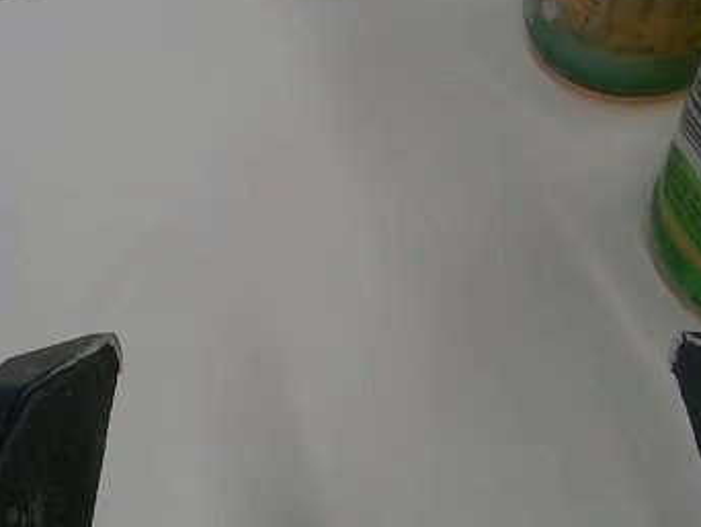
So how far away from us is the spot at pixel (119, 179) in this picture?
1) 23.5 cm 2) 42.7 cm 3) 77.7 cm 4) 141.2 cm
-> 1
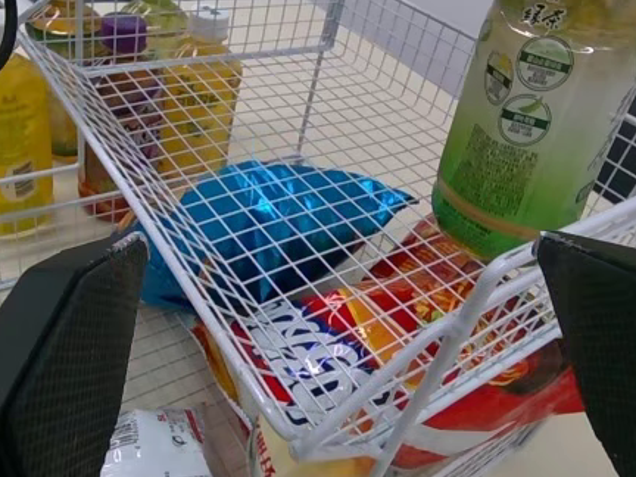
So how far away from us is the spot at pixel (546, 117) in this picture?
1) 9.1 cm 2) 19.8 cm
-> 2
